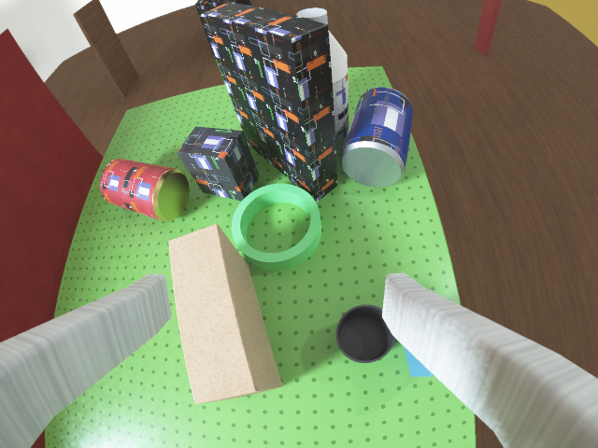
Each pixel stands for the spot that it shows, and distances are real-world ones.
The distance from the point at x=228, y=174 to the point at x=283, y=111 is 0.098 metres.
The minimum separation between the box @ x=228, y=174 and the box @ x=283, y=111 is 0.022 metres.
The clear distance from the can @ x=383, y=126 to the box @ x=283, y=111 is 0.008 metres.
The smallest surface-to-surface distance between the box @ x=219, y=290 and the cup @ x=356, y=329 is 0.060 metres.
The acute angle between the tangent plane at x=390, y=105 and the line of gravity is 78°.
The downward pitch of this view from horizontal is 60°.
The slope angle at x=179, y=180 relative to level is 90°.
